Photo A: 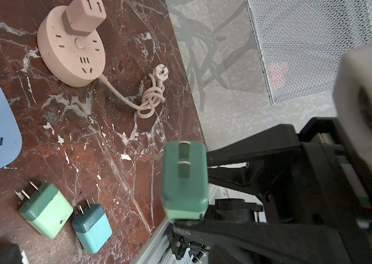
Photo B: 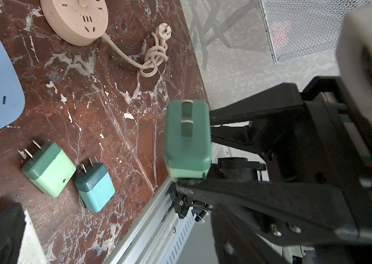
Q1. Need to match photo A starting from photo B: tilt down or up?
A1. Up

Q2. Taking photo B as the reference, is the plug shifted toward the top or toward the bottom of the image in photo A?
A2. Toward the bottom

